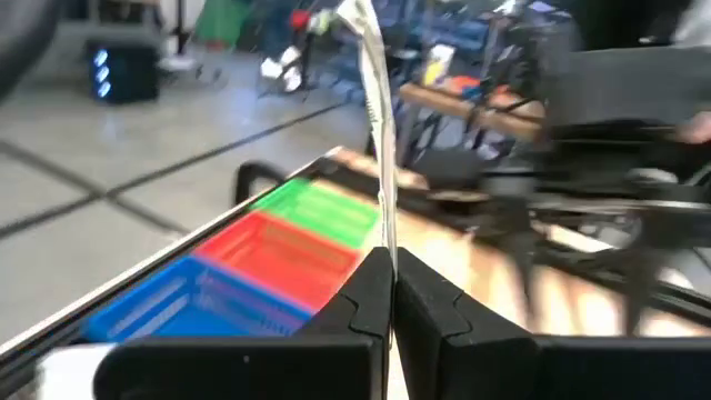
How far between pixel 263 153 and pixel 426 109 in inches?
56.14

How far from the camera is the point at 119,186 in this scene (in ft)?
6.662

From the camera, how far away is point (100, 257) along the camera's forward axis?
154.5 centimetres

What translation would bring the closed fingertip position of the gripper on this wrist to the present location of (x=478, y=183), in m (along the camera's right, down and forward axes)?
(0.060, -0.030, 0.101)

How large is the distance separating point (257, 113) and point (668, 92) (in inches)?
145.37

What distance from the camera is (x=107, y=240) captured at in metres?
1.640

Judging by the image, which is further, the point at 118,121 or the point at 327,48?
the point at 327,48

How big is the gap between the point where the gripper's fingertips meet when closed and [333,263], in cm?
34.0

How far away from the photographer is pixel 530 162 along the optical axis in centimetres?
20.8

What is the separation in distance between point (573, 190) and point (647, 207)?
0.034 metres

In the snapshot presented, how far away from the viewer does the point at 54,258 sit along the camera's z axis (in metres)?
1.486

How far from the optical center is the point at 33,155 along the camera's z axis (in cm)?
210.7

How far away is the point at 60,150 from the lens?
7.268ft

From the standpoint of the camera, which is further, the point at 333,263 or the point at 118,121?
the point at 118,121

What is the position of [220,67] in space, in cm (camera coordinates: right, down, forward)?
(-178.4, -176.7, 465.3)

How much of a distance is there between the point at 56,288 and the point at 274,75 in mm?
3286

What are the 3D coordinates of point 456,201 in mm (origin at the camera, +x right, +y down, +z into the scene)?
(65, -1, 236)

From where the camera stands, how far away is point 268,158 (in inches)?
106.67

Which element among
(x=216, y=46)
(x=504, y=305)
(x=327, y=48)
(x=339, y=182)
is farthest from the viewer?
(x=216, y=46)

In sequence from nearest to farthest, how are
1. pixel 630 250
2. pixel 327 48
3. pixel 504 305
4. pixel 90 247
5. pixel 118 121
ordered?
pixel 630 250
pixel 504 305
pixel 90 247
pixel 118 121
pixel 327 48

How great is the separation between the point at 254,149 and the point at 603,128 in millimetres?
2815

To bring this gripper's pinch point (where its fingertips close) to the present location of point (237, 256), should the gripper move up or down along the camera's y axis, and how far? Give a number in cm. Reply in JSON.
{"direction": "down", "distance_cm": 4.6}

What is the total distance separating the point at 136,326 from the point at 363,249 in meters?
0.306

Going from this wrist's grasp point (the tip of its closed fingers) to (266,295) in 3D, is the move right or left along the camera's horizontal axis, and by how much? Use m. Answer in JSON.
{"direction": "left", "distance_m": 0.098}

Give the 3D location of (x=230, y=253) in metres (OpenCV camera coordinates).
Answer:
(-0.152, 0.061, 0.430)

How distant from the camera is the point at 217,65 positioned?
476.3cm

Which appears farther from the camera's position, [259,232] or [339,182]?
[339,182]
